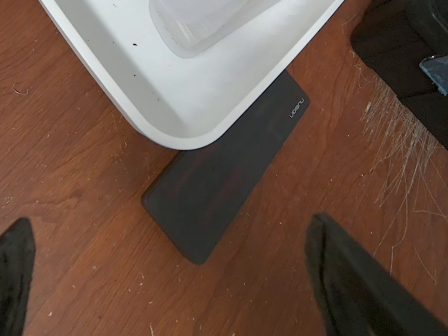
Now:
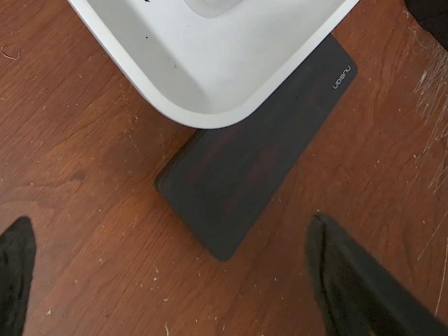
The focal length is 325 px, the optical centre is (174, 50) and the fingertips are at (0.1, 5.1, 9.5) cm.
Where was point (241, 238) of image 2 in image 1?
[213, 248]
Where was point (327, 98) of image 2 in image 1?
[284, 126]
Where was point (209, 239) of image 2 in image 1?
[186, 248]
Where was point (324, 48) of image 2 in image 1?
[280, 82]
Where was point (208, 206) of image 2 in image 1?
[186, 218]
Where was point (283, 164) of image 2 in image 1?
[249, 181]
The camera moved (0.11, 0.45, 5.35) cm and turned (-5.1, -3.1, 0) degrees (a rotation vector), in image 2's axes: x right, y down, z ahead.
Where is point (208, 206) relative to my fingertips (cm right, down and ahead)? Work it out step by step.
Same point in image 1: (186, 218)
Lens distortion: small, but non-square pixels can throw off triangulation
Depth by eye ~ 22.5 cm
Right of the camera ~ 2.4 cm
Down from the camera ~ 10.1 cm
Offset = (right, down, depth) - fingertips = (2.4, 10.1, 22.5) - (0.1, 5.1, 9.5) = (2.3, 5.0, 13.0) cm
Would the fingertips close on that exact spot? no
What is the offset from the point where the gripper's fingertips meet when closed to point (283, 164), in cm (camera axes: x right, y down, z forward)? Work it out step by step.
Same point in image 1: (249, 181)
Lens distortion: small
With the camera's turn undone = (249, 181) rotated by (5.1, 3.1, 0) degrees = (265, 150)
Parallax in x = 265 - 283 = -18 px
Pixels from centre = 265 - 174 = 91 px
Depth = (focal length * move right - pixels from centre * move ahead) / parallax = (325 * 0.11 - 91 * 5.35) / (-18) = (35.75 - 486.85) / (-18) = -451.1 / (-18) = 25.1 cm
Right of the camera ~ 8.5 cm
Down from the camera ~ 8.2 cm
Offset = (right, down, depth) - fingertips = (8.5, 8.2, 25.1) - (0.1, 5.1, 9.5) = (8.4, 3.1, 15.6) cm
Would the fingertips close on that exact spot? no
